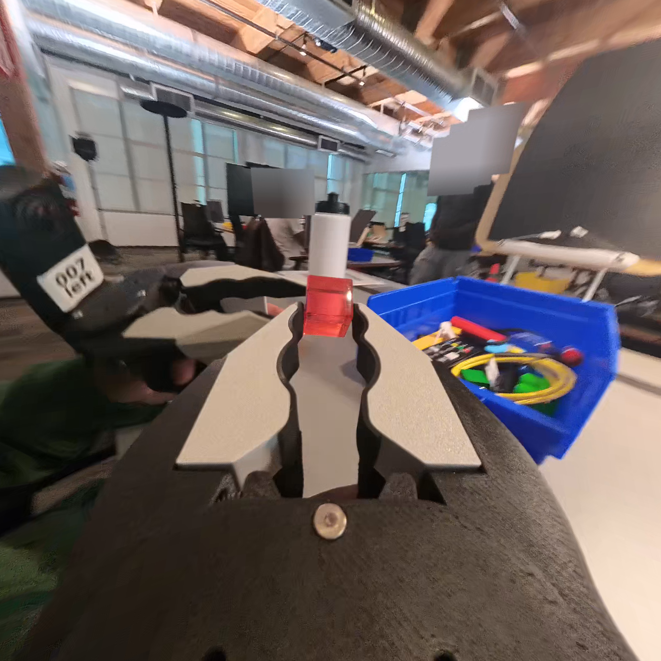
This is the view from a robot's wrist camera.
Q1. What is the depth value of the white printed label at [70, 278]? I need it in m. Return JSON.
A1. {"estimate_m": 0.184}

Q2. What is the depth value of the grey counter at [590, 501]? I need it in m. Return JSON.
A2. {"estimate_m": 0.213}

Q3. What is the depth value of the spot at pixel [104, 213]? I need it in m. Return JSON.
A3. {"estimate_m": 4.796}

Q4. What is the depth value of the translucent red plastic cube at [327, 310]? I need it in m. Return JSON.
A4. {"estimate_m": 0.137}

